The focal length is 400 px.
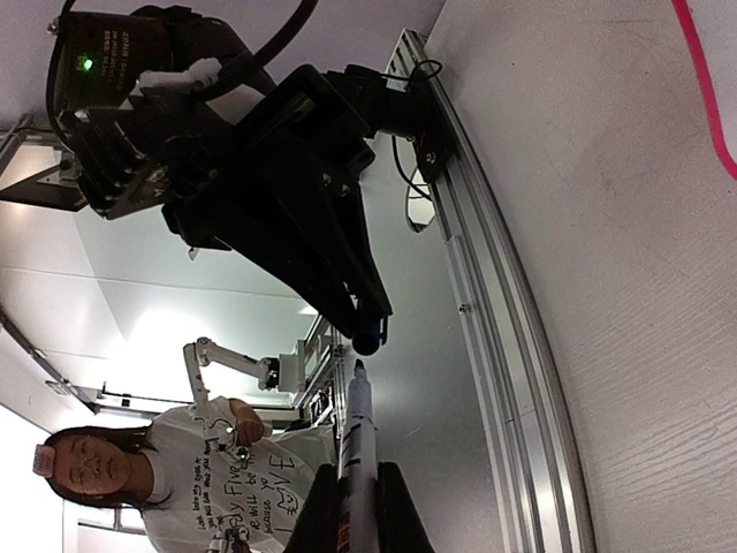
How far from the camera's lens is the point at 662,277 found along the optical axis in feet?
0.650

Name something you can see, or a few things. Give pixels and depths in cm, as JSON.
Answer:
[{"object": "marker", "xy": [358, 444], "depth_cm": 10.1}]

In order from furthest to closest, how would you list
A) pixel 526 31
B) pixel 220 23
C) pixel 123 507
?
pixel 123 507, pixel 526 31, pixel 220 23

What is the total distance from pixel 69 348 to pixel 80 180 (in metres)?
3.012

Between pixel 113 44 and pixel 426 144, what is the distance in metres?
0.416

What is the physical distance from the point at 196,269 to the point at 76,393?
2.712 meters

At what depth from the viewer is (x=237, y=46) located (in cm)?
19.6

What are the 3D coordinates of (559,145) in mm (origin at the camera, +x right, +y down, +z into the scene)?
(170, -113, 296)

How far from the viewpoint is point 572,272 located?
0.276 metres

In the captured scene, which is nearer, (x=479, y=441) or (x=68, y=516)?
(x=479, y=441)

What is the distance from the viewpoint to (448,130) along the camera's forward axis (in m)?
0.460

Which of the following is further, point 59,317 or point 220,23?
point 59,317

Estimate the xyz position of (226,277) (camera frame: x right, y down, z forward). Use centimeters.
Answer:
(-57.6, -0.5, 165.4)

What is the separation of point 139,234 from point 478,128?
1363 millimetres

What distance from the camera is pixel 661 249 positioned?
0.199 meters

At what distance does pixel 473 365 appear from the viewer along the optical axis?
37.0cm

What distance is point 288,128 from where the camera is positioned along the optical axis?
0.538 feet

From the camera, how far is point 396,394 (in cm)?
55.7
